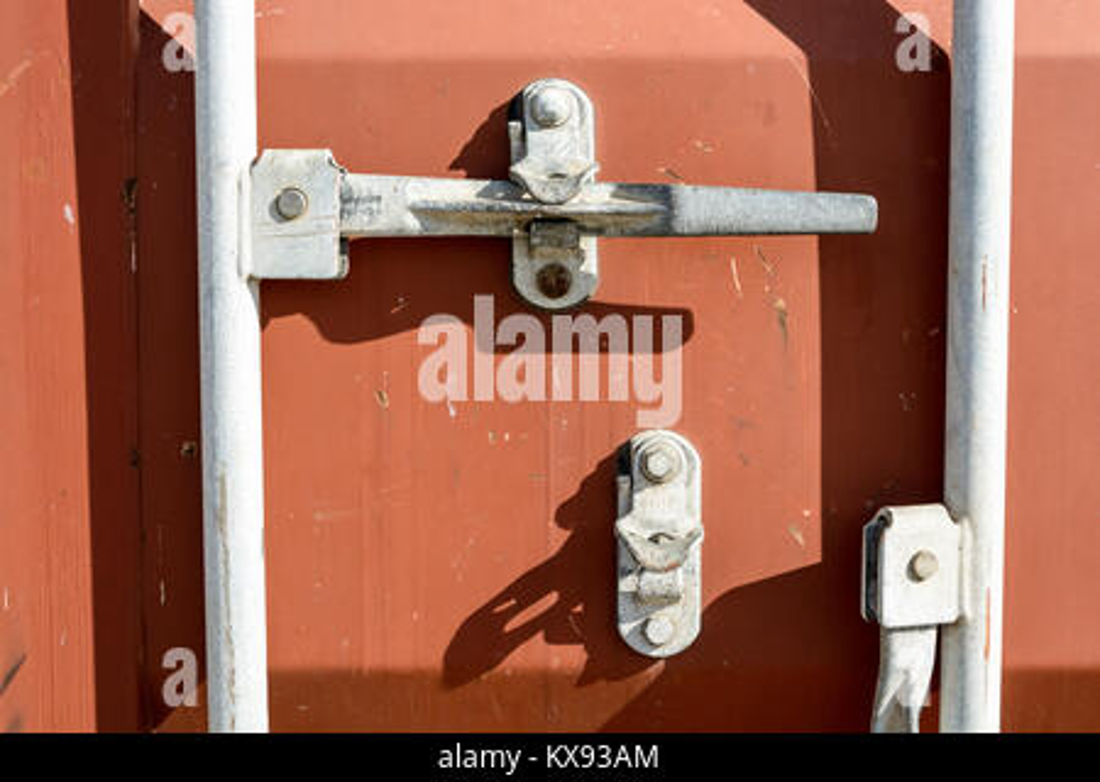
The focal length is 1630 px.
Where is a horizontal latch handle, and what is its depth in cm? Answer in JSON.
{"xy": [590, 208], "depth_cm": 91.7}
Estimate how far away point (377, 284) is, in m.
0.95
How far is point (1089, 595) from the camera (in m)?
0.95
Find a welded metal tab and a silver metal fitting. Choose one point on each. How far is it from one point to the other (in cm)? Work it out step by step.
Welded metal tab: at (553, 184), depth ≈ 91.2 cm
Silver metal fitting: at (658, 543), depth ≈ 93.5 cm
Difference in the image plane ≈ 21.2 cm
Depth difference = 93.5 − 91.2 = 2.3 cm
Distance = √(difference in the image plane² + depth difference²) = √(21.2² + 2.3²) = 21.3 cm
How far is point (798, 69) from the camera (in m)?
0.95
